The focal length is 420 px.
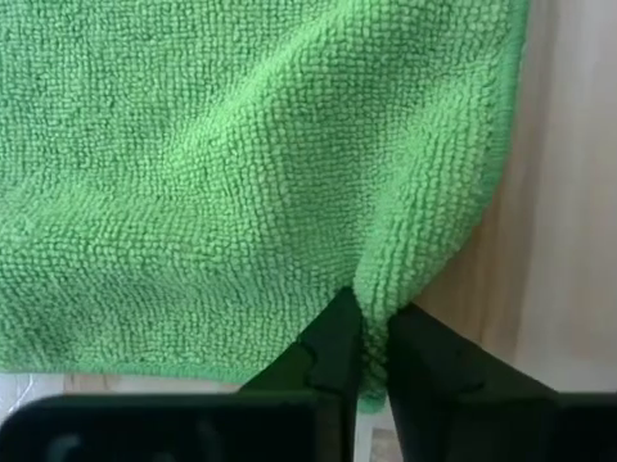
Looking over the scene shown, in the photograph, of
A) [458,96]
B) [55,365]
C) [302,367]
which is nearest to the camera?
[302,367]

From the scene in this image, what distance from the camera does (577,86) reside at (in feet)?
0.299

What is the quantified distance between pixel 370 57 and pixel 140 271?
0.073 metres

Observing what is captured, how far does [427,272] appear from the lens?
92mm

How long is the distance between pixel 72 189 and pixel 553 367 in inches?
4.99

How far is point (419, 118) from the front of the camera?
3.70 inches

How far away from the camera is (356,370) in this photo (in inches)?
3.01

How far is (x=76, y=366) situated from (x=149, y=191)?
51 mm

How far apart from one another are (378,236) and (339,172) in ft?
0.058

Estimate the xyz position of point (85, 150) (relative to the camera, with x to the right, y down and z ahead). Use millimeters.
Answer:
(-55, -20, 106)

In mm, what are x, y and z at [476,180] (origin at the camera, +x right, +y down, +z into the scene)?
(37, -11, 89)

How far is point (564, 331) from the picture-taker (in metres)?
0.096

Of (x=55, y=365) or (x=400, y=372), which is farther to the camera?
(x=55, y=365)

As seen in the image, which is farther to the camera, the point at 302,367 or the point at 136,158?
the point at 136,158

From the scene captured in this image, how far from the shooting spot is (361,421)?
10.4 centimetres

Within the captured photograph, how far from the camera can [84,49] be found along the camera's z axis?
0.104 metres

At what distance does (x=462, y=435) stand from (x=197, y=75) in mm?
93

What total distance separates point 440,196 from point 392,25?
0.039 metres

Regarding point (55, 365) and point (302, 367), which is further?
point (55, 365)

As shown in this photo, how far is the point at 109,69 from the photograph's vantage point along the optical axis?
4.08 inches

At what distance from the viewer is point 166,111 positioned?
0.103 metres

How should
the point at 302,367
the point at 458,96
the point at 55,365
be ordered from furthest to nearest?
the point at 55,365
the point at 458,96
the point at 302,367

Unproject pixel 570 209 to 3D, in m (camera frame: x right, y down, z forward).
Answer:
(0.061, -0.005, 0.094)
